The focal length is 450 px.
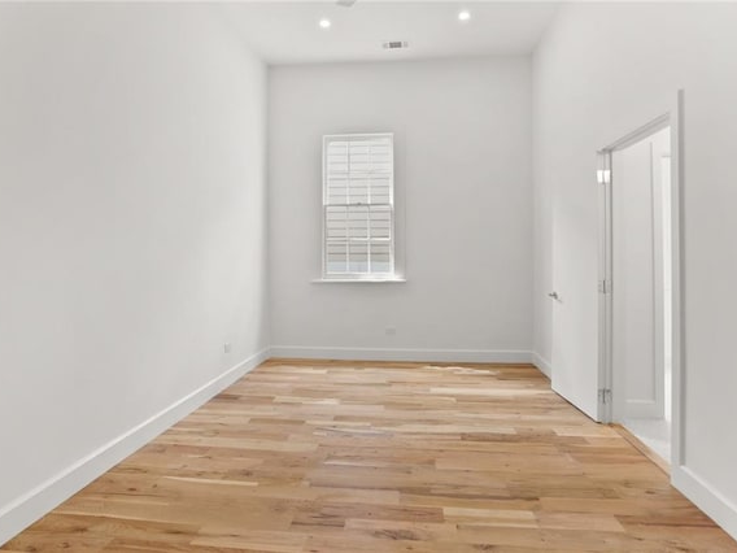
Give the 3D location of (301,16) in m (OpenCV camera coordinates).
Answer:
(-0.63, -2.46, 4.25)

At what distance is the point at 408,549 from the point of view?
182 centimetres

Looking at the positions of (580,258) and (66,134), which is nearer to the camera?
(66,134)

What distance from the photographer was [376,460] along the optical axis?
2.67m

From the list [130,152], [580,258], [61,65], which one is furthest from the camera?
[580,258]

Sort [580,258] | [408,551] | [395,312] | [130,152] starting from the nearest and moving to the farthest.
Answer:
1. [408,551]
2. [130,152]
3. [580,258]
4. [395,312]

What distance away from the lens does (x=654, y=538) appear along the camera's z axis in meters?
1.88

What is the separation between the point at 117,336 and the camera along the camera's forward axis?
2.66 meters

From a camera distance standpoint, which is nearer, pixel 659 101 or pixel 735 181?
pixel 735 181

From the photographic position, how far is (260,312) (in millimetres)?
5144

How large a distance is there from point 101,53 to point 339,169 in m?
3.08

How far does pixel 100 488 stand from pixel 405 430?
1835 mm

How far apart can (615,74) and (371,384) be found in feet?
10.4

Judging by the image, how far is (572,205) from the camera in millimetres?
3684

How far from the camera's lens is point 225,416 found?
136 inches

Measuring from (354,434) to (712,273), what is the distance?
2256 mm

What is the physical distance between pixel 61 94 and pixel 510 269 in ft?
14.4

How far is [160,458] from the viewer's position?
8.92ft

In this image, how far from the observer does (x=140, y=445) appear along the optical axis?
2.88 m

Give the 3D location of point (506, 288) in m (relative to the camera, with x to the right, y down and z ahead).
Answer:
(1.60, 0.14, 5.16)

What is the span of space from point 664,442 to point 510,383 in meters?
1.52

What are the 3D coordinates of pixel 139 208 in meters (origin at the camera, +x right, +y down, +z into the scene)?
(-1.46, -0.44, 2.89)

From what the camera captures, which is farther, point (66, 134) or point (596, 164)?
point (596, 164)
